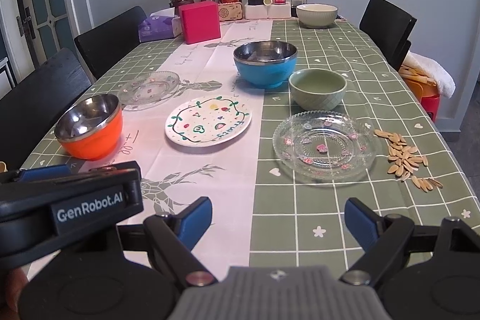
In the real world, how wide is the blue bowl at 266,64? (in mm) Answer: About 112 mm, judging by the image.
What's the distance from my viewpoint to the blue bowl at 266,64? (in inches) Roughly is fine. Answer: About 18 in from the camera.
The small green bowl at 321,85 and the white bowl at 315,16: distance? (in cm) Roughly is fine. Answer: My estimate is 47 cm.
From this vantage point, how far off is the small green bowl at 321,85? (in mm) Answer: Looks like 478 mm.
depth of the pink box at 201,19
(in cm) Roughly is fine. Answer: Maybe 75 cm.
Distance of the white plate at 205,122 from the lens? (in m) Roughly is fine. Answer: Estimated at 0.43 m.
